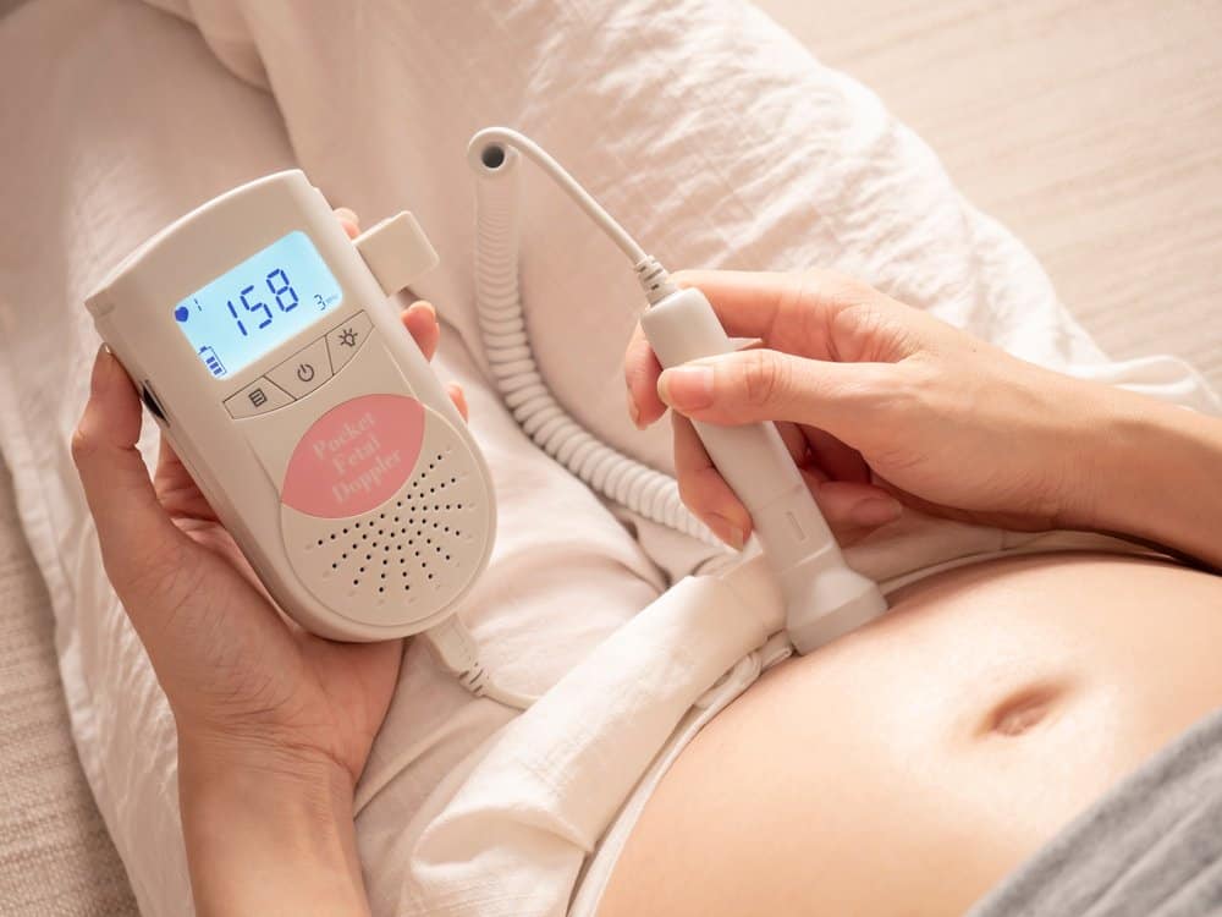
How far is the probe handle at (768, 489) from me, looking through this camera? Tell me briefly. Seen from the camera, the probe handle at (768, 489) lies at a depth of 518 mm.
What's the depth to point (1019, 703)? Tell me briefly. Point (1019, 703) lies at roughly 478 mm from the camera.
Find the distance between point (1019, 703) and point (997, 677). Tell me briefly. The actual distance between point (1019, 703) and point (997, 677) is close to 9 mm.
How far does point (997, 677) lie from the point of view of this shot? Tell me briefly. Relative to the camera, point (997, 677) sits at a depth of 481 mm.
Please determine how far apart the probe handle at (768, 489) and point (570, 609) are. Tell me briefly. From the probe handle at (768, 489) to point (570, 609) it is 89 mm.
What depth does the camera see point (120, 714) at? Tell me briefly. Along the camera's viewing axis, point (120, 714) is 575 mm out.
